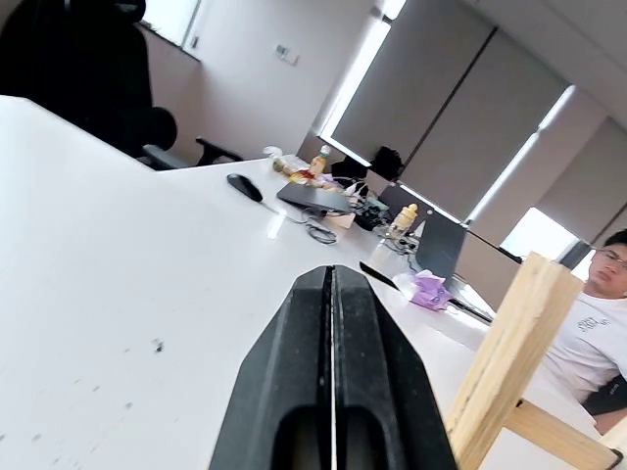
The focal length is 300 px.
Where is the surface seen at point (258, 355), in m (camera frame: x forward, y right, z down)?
(0.064, -0.014, 0.022)

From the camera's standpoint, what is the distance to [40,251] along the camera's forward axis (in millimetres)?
270

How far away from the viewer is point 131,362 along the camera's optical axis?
23.2 centimetres

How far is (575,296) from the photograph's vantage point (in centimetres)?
19.1

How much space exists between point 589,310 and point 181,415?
4.746 ft

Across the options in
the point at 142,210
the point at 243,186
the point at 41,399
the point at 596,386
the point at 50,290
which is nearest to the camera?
the point at 41,399

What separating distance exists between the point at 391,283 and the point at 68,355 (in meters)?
0.680

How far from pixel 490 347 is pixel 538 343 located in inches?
1.22

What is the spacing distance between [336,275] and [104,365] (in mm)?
224

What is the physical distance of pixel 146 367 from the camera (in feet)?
0.770

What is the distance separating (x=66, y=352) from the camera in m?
0.211

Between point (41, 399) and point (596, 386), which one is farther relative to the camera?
point (596, 386)

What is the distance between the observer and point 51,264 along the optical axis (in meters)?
0.265

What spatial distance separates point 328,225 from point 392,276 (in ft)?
0.848

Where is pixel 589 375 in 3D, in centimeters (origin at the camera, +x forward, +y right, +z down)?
(110.2, 98.6, 45.3)

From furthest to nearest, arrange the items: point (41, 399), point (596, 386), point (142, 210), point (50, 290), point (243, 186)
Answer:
point (596, 386) > point (243, 186) > point (142, 210) > point (50, 290) > point (41, 399)

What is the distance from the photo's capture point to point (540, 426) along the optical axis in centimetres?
21.3

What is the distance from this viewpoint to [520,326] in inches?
7.81

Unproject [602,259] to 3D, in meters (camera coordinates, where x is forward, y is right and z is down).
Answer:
(1.105, 1.033, 0.022)

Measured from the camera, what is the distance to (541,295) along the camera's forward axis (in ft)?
0.629

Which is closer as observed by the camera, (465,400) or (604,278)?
(465,400)

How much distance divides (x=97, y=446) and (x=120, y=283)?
156 mm
